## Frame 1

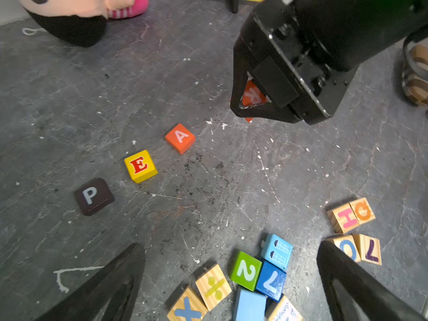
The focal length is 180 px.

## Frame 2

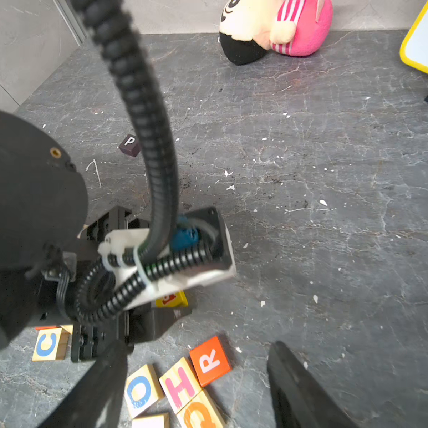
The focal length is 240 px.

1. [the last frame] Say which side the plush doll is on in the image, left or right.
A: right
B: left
A: right
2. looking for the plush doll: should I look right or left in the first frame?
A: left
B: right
A: left
